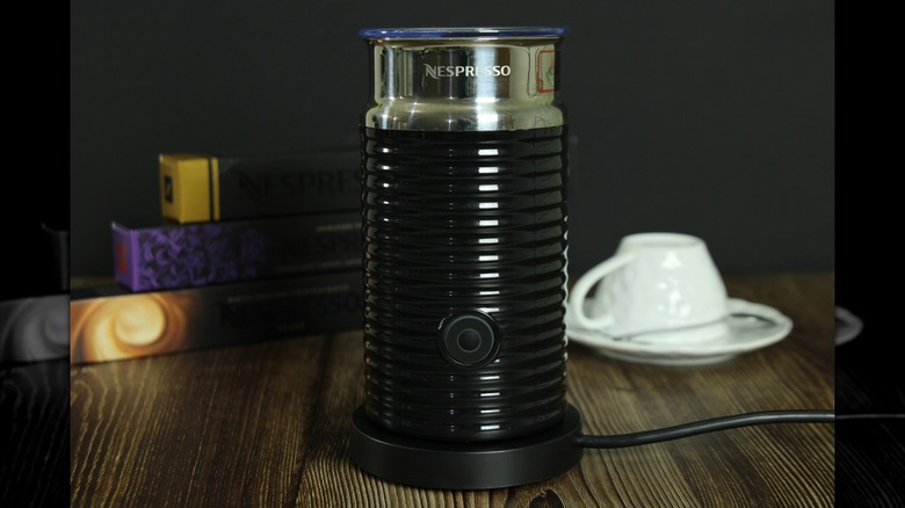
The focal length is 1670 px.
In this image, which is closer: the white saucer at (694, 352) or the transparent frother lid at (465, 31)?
transparent frother lid
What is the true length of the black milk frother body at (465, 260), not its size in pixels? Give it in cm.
19
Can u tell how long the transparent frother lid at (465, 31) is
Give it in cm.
8
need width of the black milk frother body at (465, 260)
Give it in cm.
8
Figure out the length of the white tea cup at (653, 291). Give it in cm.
8
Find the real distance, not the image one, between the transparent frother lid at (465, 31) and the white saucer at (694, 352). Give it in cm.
26
